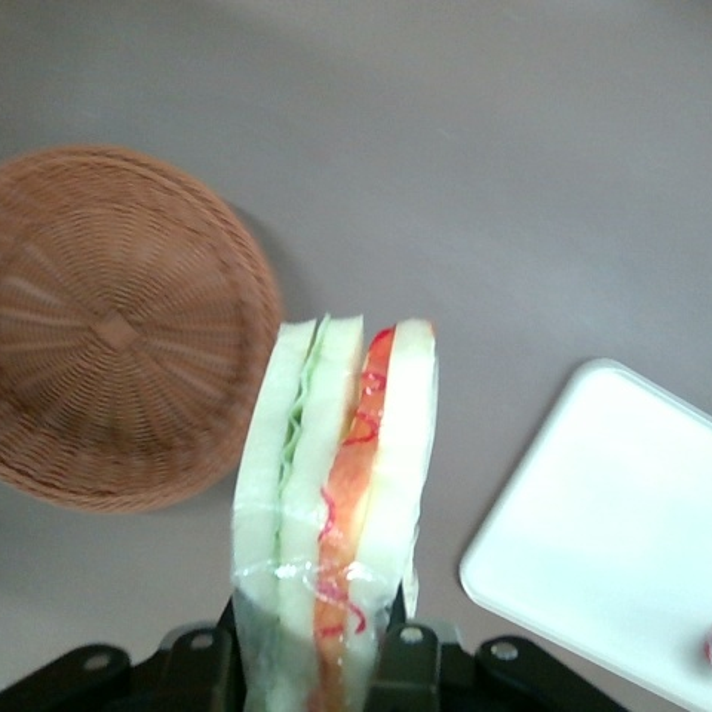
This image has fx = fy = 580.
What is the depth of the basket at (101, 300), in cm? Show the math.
Physical span: about 29.1 cm
Opposite edges: (100, 147), (100, 511)
Span in the image = 511 - 147 = 364 px
Depth = focal length * physical span / span in the image = 580 * 29.1 / 364 = 46.4 cm
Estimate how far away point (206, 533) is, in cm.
53.5
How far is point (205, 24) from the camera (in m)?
0.471
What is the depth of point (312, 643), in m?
0.121
